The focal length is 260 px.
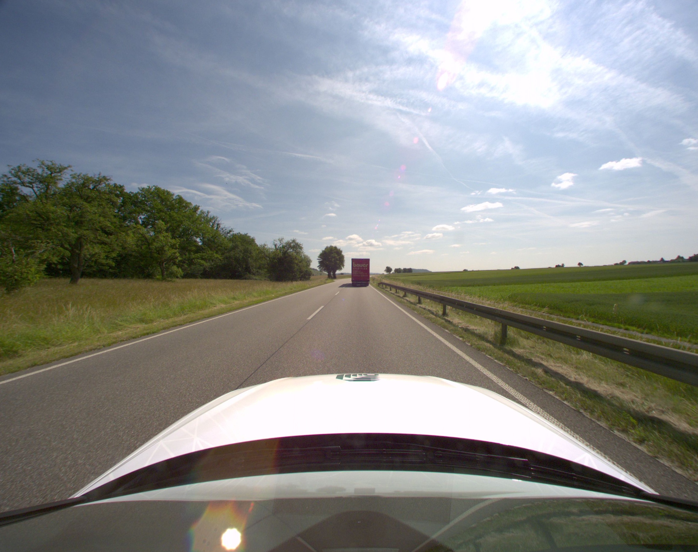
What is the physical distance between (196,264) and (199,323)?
253 ft

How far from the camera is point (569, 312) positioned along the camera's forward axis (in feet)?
58.9

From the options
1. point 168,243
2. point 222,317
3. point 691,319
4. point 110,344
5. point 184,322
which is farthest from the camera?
point 168,243

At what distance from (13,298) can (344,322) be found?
53.6 ft

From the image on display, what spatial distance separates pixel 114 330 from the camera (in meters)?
8.57

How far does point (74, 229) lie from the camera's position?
22280mm

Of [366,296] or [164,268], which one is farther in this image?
[164,268]

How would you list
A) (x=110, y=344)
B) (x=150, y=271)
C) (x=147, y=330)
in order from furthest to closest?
(x=150, y=271), (x=147, y=330), (x=110, y=344)

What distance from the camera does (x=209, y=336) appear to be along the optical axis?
6.88m

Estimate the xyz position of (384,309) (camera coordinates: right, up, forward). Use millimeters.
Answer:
(1389, -1557, 11910)

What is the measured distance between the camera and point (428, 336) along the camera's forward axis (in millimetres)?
6516

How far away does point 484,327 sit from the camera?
6.95 m

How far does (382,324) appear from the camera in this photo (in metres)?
8.20

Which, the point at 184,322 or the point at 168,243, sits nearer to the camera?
the point at 184,322

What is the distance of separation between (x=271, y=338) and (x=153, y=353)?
2381 millimetres

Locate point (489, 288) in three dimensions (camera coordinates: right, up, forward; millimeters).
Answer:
(20766, -2155, 39988)

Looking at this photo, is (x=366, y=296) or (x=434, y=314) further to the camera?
(x=366, y=296)

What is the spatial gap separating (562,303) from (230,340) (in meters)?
22.6

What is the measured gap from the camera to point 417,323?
8336 millimetres

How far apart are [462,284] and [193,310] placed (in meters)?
43.3

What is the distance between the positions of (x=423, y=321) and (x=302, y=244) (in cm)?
4155

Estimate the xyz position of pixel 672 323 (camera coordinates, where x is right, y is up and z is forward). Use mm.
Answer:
(15271, -2316, 12506)

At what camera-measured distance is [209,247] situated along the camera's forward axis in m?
73.8
